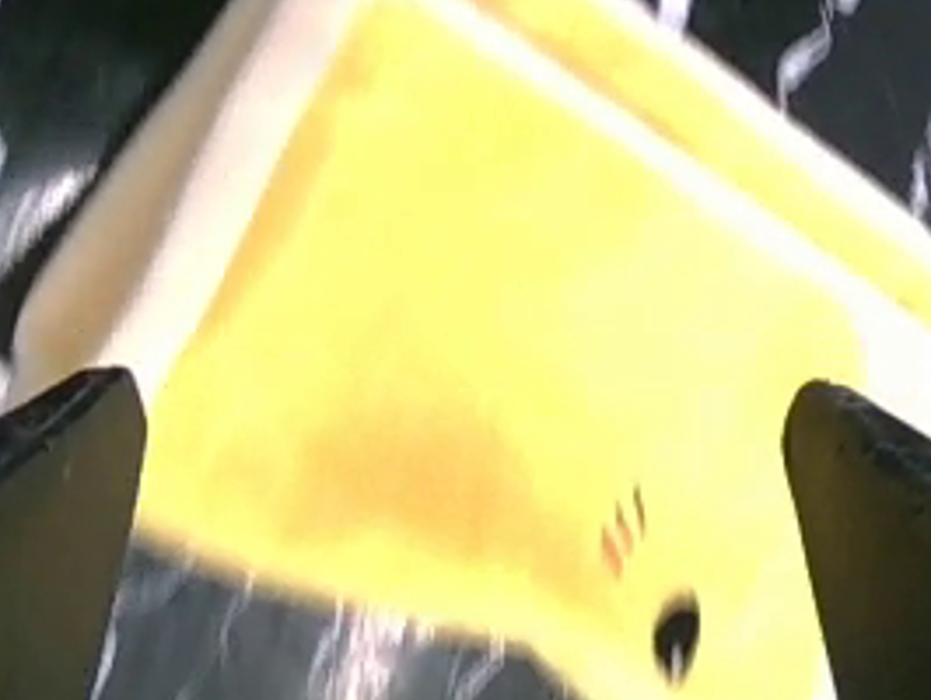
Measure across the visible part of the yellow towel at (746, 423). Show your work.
True size ≈ 12.6 cm
Endpoints: (556, 670), (908, 216)
Size in pixels = √((908 − 556)² + (670 − 216)²) = 574 px
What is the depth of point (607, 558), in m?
0.280
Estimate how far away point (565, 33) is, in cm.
25.6
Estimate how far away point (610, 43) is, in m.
0.261
